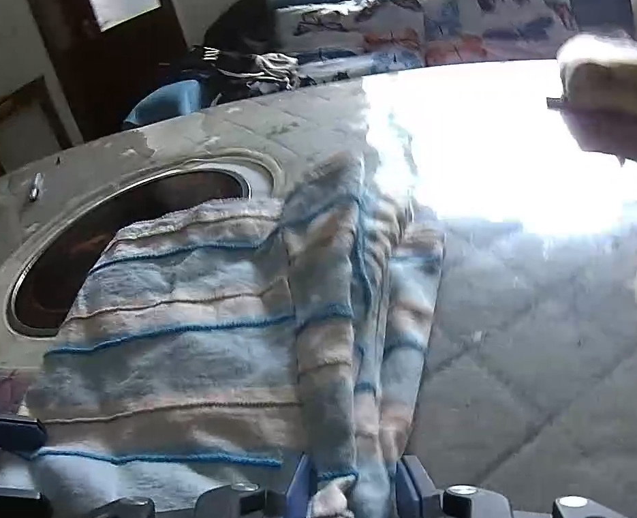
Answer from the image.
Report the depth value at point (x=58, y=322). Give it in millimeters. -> Approximately 346mm
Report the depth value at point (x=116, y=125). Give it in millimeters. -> Approximately 2832mm
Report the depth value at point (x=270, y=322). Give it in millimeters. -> Approximately 216mm
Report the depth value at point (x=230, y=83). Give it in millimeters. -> Approximately 1703mm
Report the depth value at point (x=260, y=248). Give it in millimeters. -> Approximately 260mm
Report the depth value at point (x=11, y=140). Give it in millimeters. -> Approximately 2823mm
